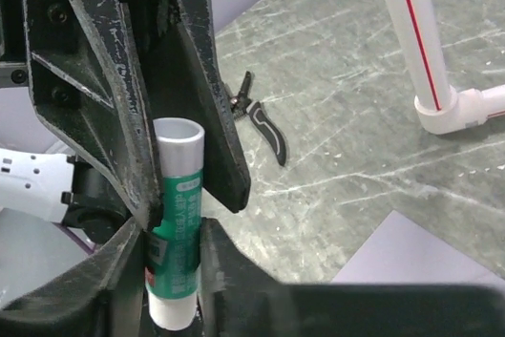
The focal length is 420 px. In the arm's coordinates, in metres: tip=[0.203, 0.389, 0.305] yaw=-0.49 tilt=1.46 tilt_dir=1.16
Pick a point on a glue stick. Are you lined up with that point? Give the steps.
Glue stick: pixel (171, 263)
Going straight down, the gripper lands at: (175, 227)
Error right in the image ≈ 0.004 m
Error up in the image ≈ -0.015 m
Image right, in the arm's axes = (cos(yaw), sin(yaw)) = (cos(-0.49), sin(-0.49)) = (0.882, -0.471)
Image up, in the arm's axes = (-sin(yaw), cos(yaw)) = (0.471, 0.882)
Move = error right × image right + error up × image up = 0.004 × (0.882, -0.471) + (-0.015) × (0.471, 0.882) = (-0.004, -0.015) m
New position = tip + move = (0.203, 0.389) + (-0.004, -0.015) = (0.199, 0.374) m
Length of the move = √((-0.004)² + (-0.015)²) = 0.016 m
Lined up (within 0.02 m)? 0.016 < 0.02, so yes
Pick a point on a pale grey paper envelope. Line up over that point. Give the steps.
Pale grey paper envelope: pixel (405, 256)
Going straight down, the gripper lands at: (175, 227)
Error right in the image ≈ 0.040 m
Error up in the image ≈ 0.072 m (measured parallel to the ground, though from here the point appears below the landing spot)
Image right, in the arm's axes = (cos(yaw), sin(yaw)) = (cos(-0.49), sin(-0.49)) = (0.882, -0.471)
Image up, in the arm's axes = (-sin(yaw), cos(yaw)) = (0.471, 0.882)
Move = error right × image right + error up × image up = 0.040 × (0.882, -0.471) + 0.072 × (0.471, 0.882) = (0.069, 0.045) m
New position = tip + move = (0.203, 0.389) + (0.069, 0.045) = (0.272, 0.434) m
Length of the move = √(0.069² + 0.045²) = 0.082 m
Lined up before the move (within 0.02 m)? 0.082 ≥ 0.02, so no
